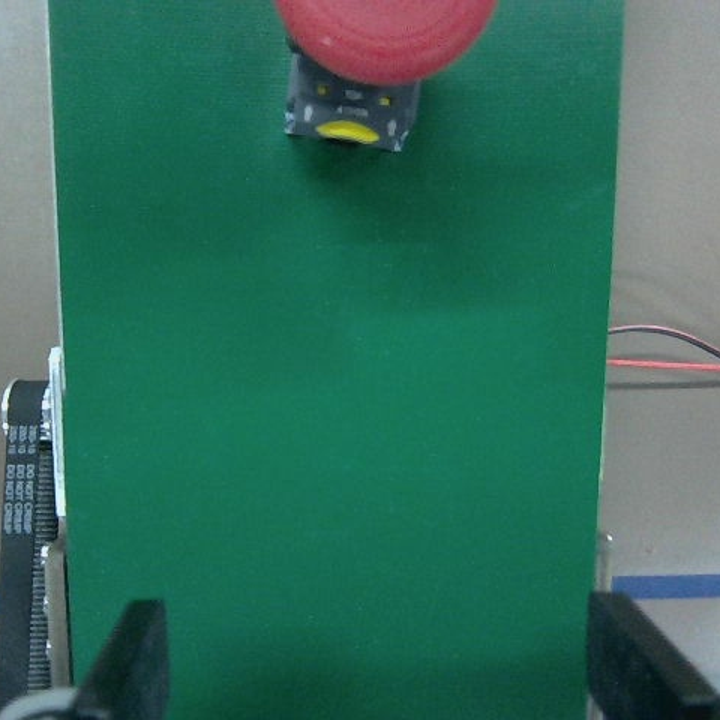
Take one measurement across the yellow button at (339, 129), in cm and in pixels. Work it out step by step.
Actual span ≈ 1.4 cm
Edge pixels: (318, 126), (378, 135)
Span in the image = √((378 - 318)² + (135 - 126)²) = 61 px
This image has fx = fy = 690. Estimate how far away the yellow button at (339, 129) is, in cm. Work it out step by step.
Depth = focal length · actual span / span in the image = 690 · 1.4 / 61 = 15.8 cm
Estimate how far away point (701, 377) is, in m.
0.27
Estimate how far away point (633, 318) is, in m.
0.26
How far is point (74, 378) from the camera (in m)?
0.18
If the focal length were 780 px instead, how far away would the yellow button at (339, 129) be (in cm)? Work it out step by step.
Depth = focal length · actual span / span in the image = 780 · 1.4 / 61 = 17.9 cm
